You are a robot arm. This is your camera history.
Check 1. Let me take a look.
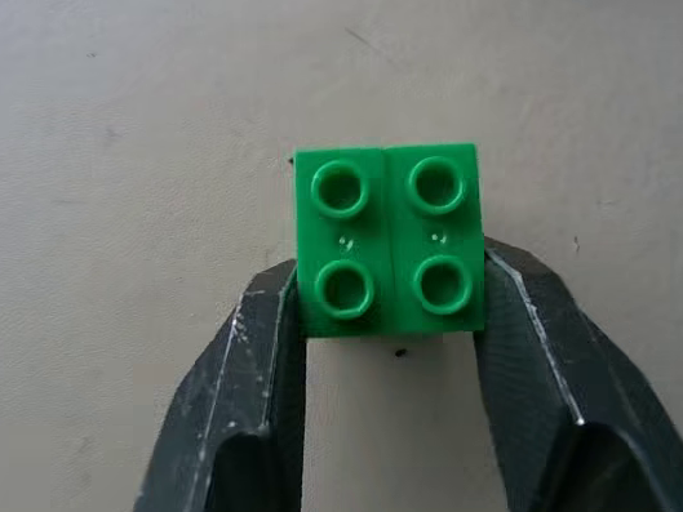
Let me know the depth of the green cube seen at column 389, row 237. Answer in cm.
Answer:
Around 9.2 cm.
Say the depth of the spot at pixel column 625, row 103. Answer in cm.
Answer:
Around 11.9 cm.
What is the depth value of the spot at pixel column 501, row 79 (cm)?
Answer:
Around 11.5 cm.
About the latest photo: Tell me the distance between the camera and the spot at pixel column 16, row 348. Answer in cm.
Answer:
Around 11.0 cm.
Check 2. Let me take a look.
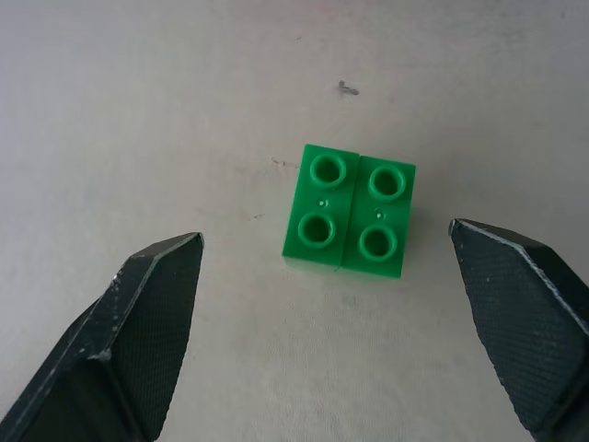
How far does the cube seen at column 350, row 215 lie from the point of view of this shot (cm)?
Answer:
Around 10.3 cm.
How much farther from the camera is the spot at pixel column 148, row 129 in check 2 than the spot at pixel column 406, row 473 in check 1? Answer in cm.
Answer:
4.7 cm.
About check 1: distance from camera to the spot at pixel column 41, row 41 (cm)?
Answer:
Around 11.7 cm.
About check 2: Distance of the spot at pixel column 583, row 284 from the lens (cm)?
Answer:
Around 6.5 cm.
